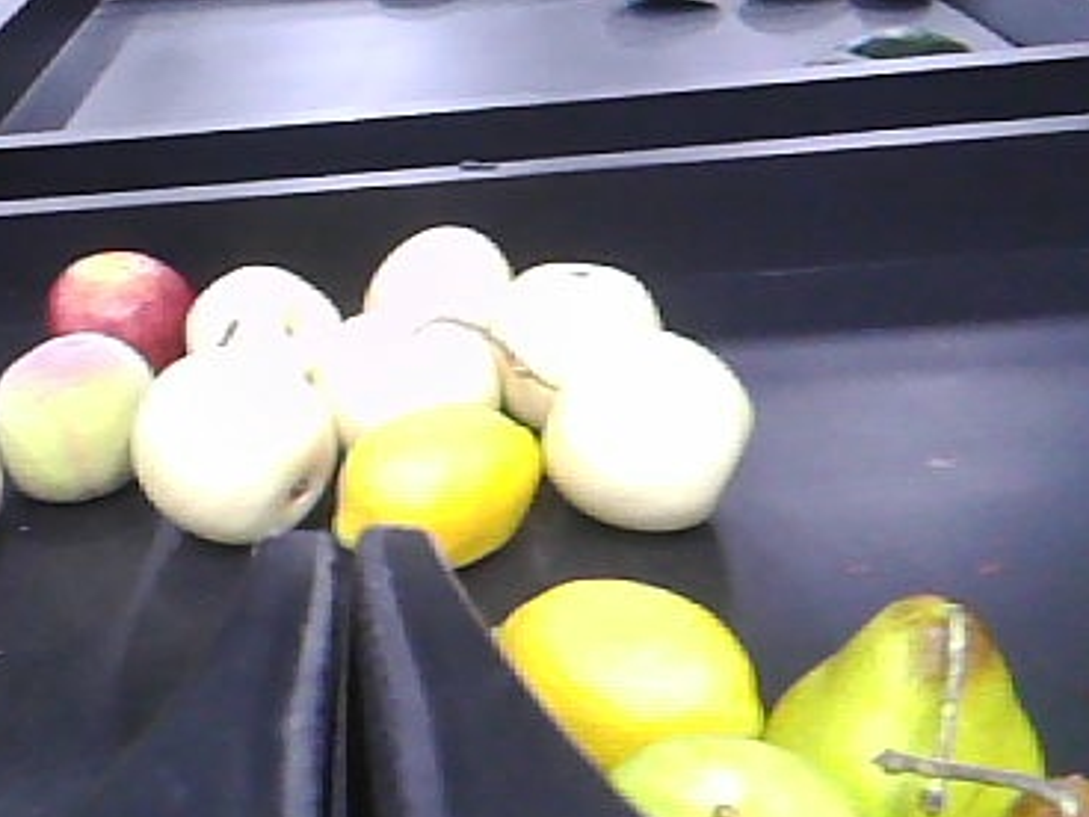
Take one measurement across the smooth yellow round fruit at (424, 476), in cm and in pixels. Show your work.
Real size ≈ 7.7 cm
Opposite edges: (345, 461), (530, 497)
Size in the image = √((530 - 345)² + (497 - 461)²) = 188 px
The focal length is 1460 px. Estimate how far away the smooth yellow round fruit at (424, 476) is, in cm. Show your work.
Distance from the camera = focal length · real size / size in the image = 1460 · 7.7 / 188 = 59.8 cm
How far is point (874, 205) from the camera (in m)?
0.809
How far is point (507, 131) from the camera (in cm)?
91.7
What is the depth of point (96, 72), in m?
1.345
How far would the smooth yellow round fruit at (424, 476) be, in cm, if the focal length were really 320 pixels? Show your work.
Distance from the camera = focal length · real size / size in the image = 320 · 7.7 / 188 = 13.1 cm
